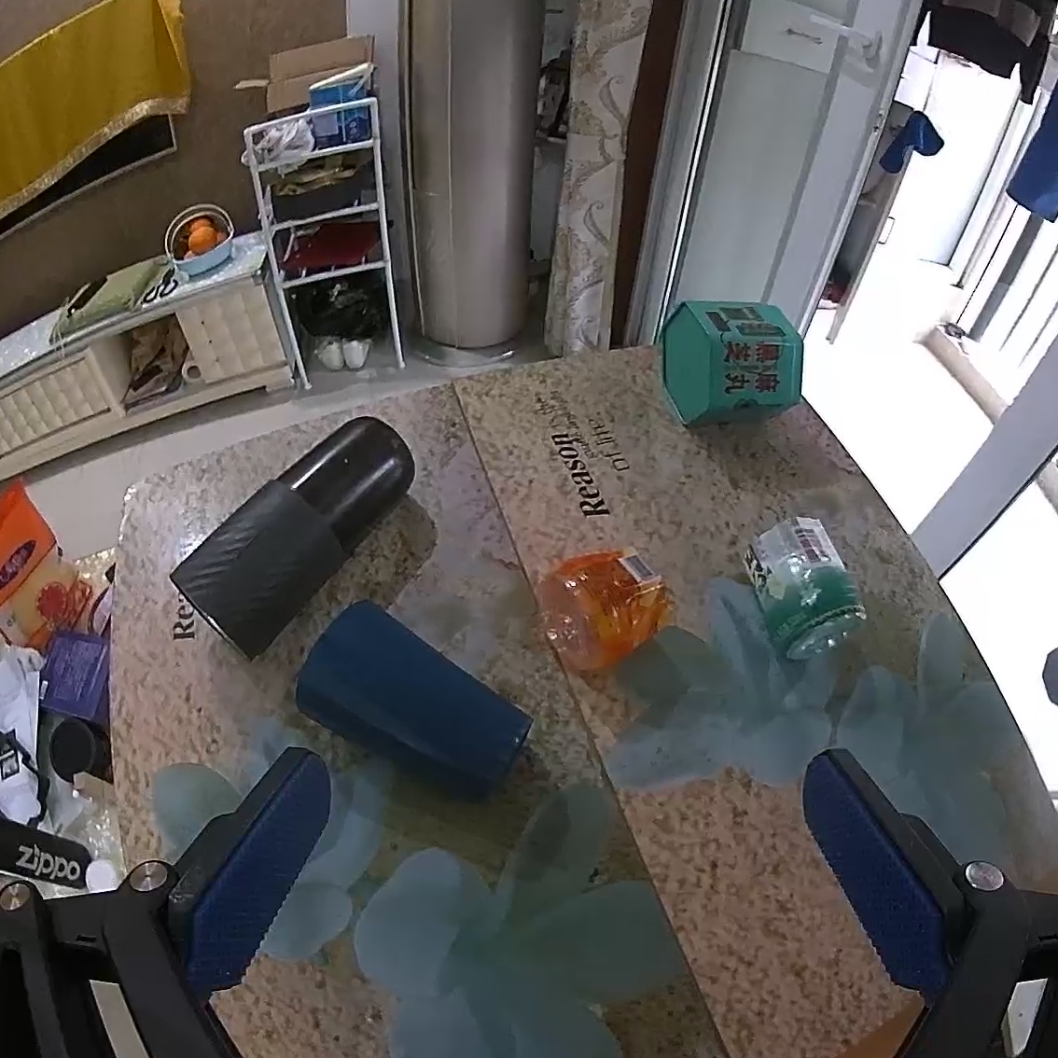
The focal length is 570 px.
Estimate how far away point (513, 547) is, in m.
0.399
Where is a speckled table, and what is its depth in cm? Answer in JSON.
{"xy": [730, 867], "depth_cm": 30.0}
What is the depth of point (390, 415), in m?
0.456
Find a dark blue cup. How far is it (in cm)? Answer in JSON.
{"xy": [412, 699], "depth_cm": 27.3}
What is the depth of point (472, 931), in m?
0.271
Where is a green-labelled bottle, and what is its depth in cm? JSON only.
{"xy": [804, 587], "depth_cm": 33.4}
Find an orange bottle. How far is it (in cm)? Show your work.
Location: (608, 610)
Edges: (549, 635), (658, 575)
Apparent size = √((658 − 549)² + (635 − 575)²) = 124 px
Physical size ≈ 7.4 cm
Distance = focal length × physical size / apparent size = 570 × 7.4 / 124 = 34.0 cm
